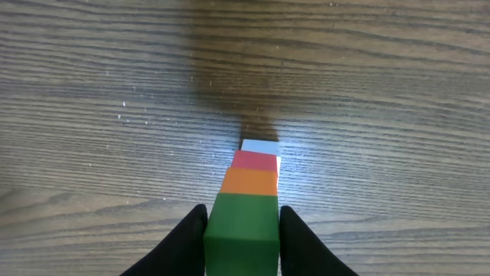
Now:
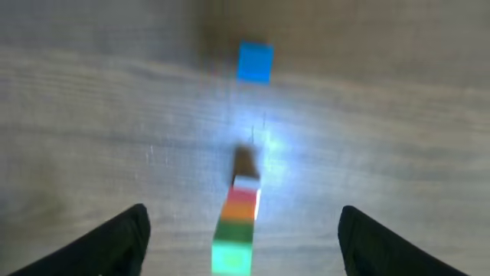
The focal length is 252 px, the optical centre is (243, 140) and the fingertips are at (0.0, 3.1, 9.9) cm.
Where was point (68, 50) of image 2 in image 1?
out of view
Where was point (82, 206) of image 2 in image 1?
[42, 188]
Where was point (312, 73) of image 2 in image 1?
out of view
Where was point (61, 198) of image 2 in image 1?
[14, 179]
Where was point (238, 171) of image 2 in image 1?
[246, 135]
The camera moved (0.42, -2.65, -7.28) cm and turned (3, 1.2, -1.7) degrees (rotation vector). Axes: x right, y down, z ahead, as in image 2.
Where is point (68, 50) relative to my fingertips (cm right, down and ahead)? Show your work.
Match in image 1: out of view, so can't triangulate
Estimated depth ≈ 23.0 cm
Right of the camera ≈ -16.2 cm
Down from the camera ≈ -8.3 cm
From the fingertips = (right, down, depth) - fingertips = (-16.2, -8.3, 23.0) - (0.0, 3.1, 9.9) = (-16.2, -11.4, 13.1) cm
Between the fingers? no
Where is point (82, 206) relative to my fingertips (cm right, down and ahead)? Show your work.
Match in image 1: (42, 188)
Lens distortion: small
With the camera's turn undone = (42, 188) rotated by (-3, -1.2, 1.7) degrees = (29, 197)
Shift in x = 29 - 82 = -53 px
Pixels from centre = 29 - 243 = -214 px
Depth = (focal length * move right - pixels from centre * move ahead) / shift = (252 * 0.42 - (-214) * (-7.28)) / (-53) = (105.84 - 1557.92) / (-53) = -1452.08 / (-53) = 27.4 cm
Right of the camera ≈ -17.8 cm
Down from the camera ≈ 7.3 cm
From the fingertips = (right, down, depth) - fingertips = (-17.8, 7.3, 27.4) - (0.0, 3.1, 9.9) = (-17.8, 4.2, 17.5) cm
Between the fingers? no
